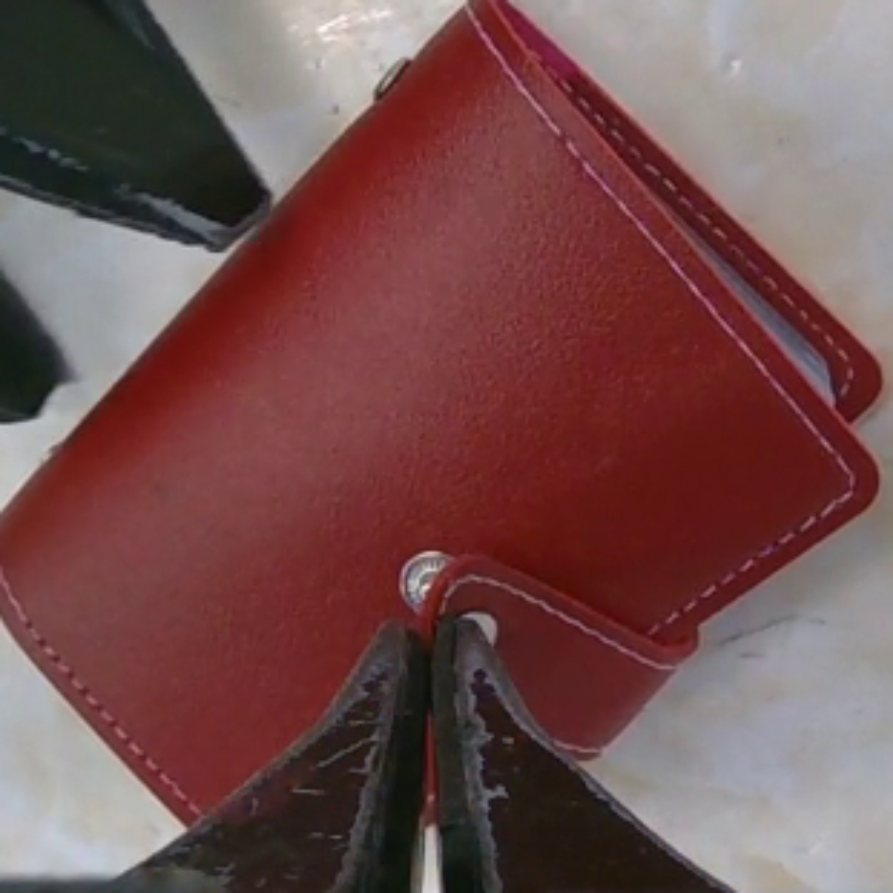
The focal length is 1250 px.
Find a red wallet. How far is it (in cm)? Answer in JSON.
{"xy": [495, 400], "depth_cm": 14.8}
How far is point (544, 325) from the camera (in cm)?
14.4
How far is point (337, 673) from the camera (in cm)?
16.2
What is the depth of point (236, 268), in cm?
15.7
